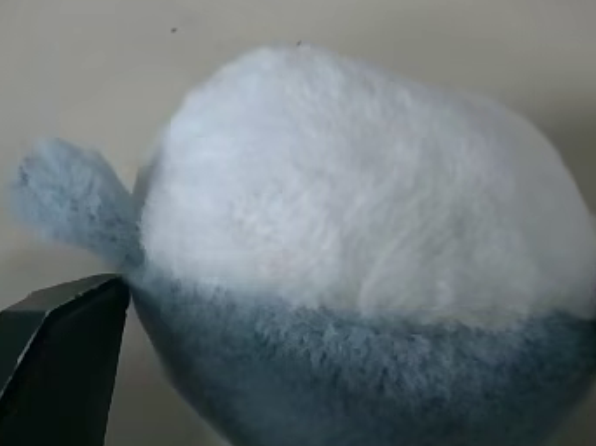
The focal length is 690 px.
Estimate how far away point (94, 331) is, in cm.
8.2
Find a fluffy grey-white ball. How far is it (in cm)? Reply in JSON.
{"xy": [361, 241], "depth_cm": 8.3}
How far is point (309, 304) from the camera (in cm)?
8.4
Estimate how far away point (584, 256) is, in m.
0.085
